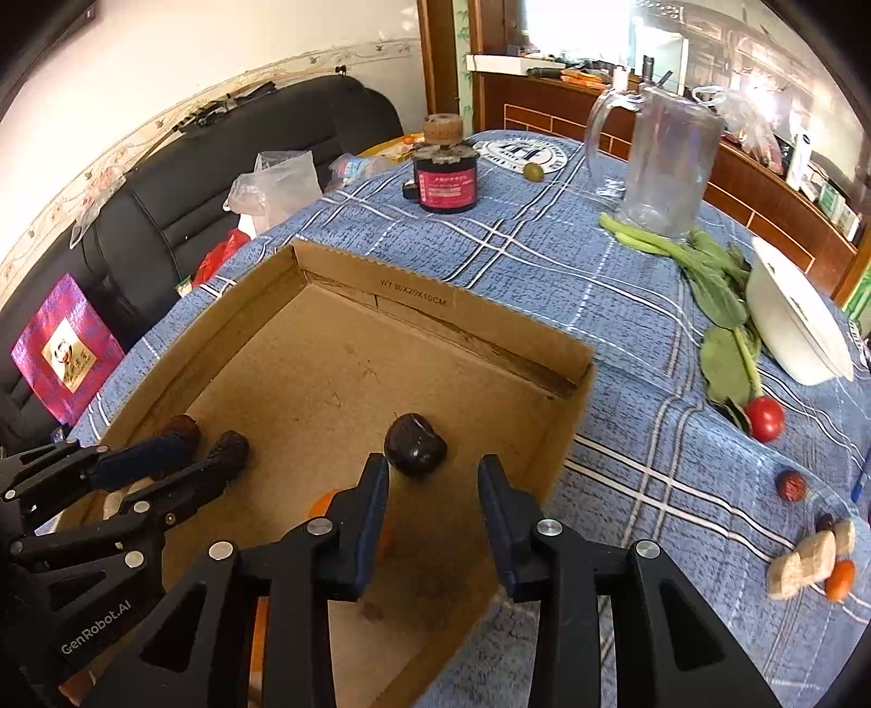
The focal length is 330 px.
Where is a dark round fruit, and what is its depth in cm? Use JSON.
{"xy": [415, 448], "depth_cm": 13.5}
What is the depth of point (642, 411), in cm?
15.7
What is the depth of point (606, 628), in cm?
9.9
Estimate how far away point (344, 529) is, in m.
0.079
